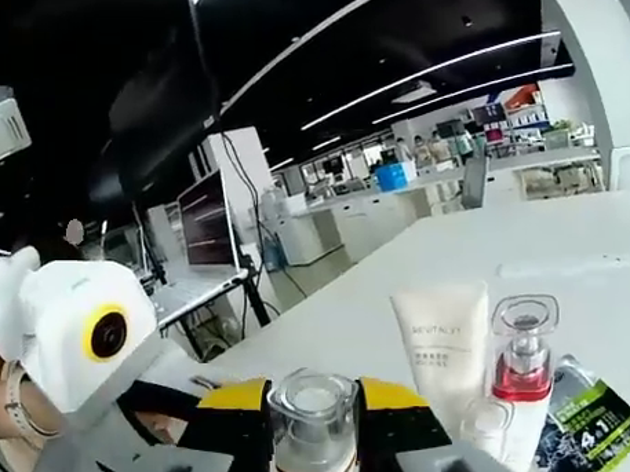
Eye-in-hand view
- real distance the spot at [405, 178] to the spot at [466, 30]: 2.424 metres
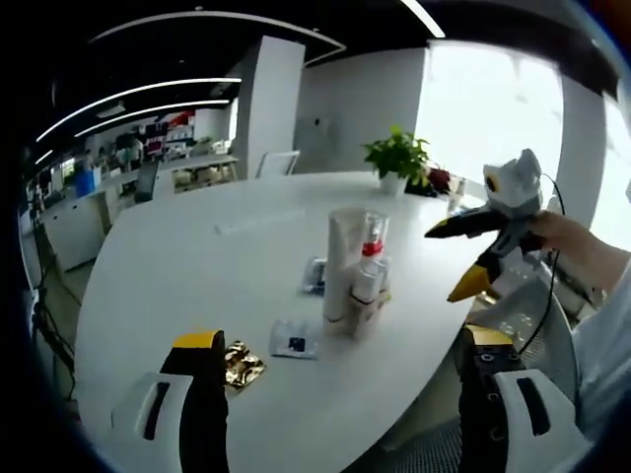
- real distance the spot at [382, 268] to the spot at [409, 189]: 1.057 metres
